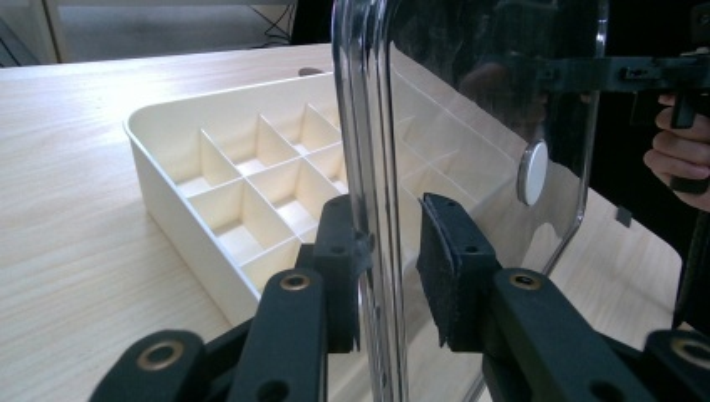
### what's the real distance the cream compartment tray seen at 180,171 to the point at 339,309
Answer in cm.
Approximately 26.9 centimetres

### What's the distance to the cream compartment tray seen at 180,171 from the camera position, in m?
Approximately 0.301 metres

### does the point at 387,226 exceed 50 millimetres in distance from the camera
Yep

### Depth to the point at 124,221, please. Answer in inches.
Approximately 10.6 inches

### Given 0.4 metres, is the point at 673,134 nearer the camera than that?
Yep

